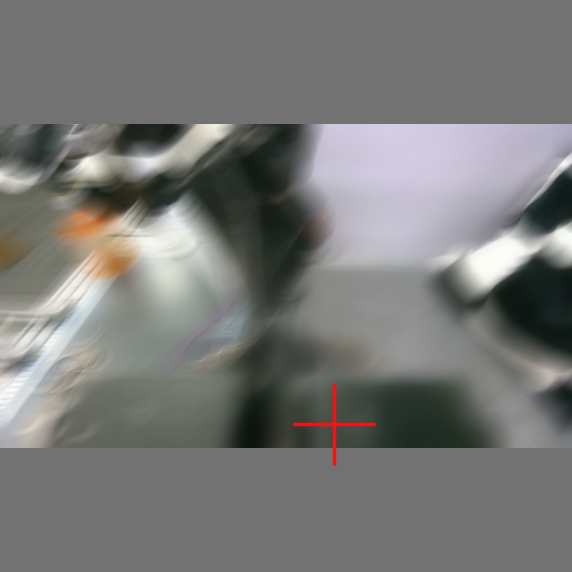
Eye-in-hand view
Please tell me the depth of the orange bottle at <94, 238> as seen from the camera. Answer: Around 640 mm.
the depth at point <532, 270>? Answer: Around 452 mm.
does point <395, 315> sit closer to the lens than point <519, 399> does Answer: No.
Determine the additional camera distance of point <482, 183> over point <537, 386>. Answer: Around 141 mm.
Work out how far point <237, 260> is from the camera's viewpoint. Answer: Around 195 mm.
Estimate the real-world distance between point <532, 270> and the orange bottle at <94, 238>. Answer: Around 833 mm.
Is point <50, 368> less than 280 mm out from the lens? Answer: No.
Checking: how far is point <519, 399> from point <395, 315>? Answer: Around 235 mm.
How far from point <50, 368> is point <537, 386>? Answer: Around 864 mm.
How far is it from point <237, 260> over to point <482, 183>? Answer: Around 653 mm.
